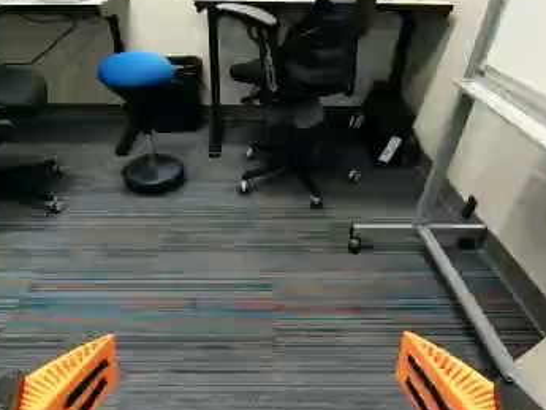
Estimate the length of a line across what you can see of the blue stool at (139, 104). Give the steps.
Actual size ≈ 62.6 cm
Opposite edges: (133, 51), (149, 194)
Apparent size = √((149 - 133)² + (194 - 51)²) = 144 px
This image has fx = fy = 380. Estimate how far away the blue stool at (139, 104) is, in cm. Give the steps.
Distance from the camera = focal length × actual size / apparent size = 380 × 62.6 / 144 = 165.2 cm
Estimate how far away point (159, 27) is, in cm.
228.5
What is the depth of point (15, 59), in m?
2.418
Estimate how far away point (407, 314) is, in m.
1.306
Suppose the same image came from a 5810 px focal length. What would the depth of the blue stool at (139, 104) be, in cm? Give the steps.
Distance from the camera = focal length × actual size / apparent size = 5810 × 62.6 / 144 = 2525.7 cm
